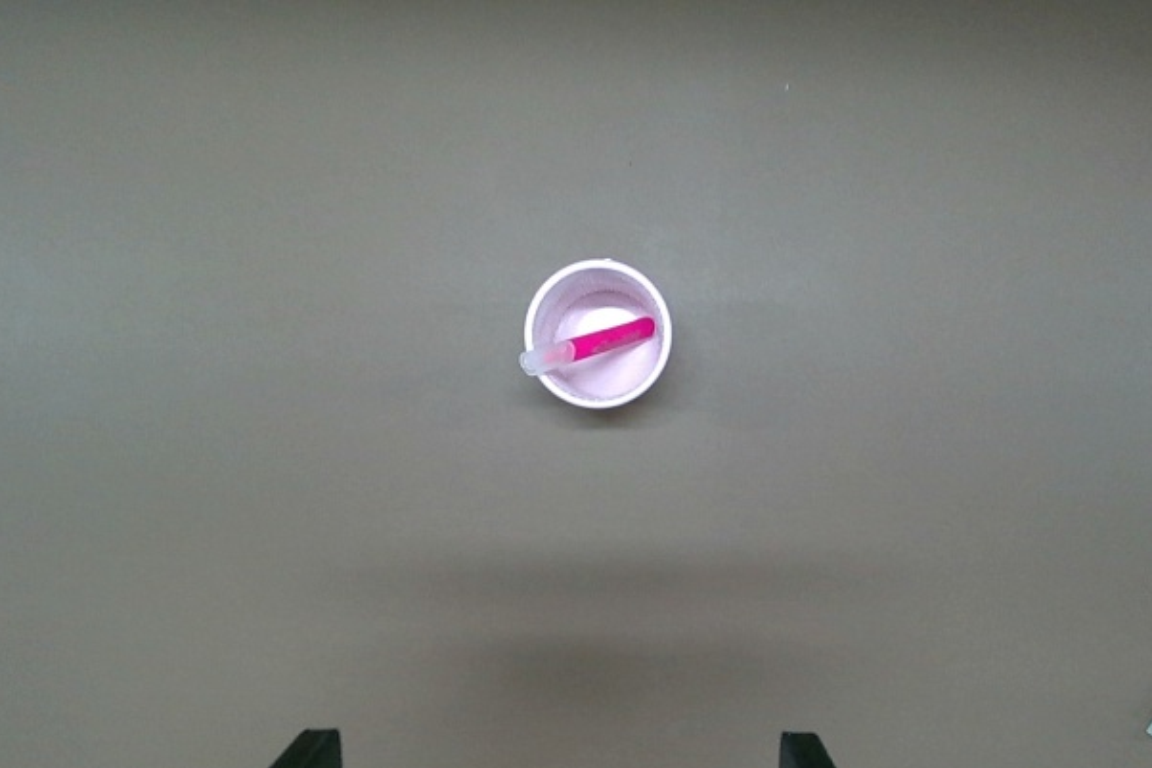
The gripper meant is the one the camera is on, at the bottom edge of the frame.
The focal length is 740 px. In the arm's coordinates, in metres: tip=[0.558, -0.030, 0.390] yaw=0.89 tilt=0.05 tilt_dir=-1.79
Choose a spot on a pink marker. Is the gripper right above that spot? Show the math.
Pink marker: at (563, 353)
Spot straight below the gripper: (621, 492)
Gap right in the image ~ -0.031 m
Gap up in the image ~ 0.100 m
Image right, in the arm's axes = (cos(yaw), sin(yaw)) = (cos(0.89), sin(0.89)) = (0.629, 0.777)
Image up, in the arm's axes = (-sin(yaw), cos(yaw)) = (-0.777, 0.629)
Move = gap right * image right + gap up * image up = -0.031 * (0.629, 0.777) + 0.100 * (-0.777, 0.629) = (-0.097, 0.039) m
New position = tip + move = (0.558, -0.030) + (-0.097, 0.039) = (0.461, 0.009) m
Distance to move = sqrt((-0.097)**2 + 0.039**2) = 0.105 m
Lined up (within 0.02 m)? 0.105 >= 0.02, so no
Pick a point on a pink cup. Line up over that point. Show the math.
Pink cup: at (594, 295)
Spot straight below the gripper: (621, 492)
Gap right in the image ~ -0.015 m
Gap up in the image ~ 0.142 m
Image right, in the arm's axes = (cos(yaw), sin(yaw)) = (cos(0.89), sin(0.89)) = (0.629, 0.777)
Image up, in the arm's axes = (-sin(yaw), cos(yaw)) = (-0.777, 0.629)
Move = gap right * image right + gap up * image up = -0.015 * (0.629, 0.777) + 0.142 * (-0.777, 0.629) = (-0.120, 0.078) m
New position = tip + move = (0.558, -0.030) + (-0.120, 0.078) = (0.438, 0.048) m
Distance to move = sqrt((-0.120)**2 + 0.078**2) = 0.143 m
Lined up before the move (within 0.02 m)? 0.143 >= 0.02, so no
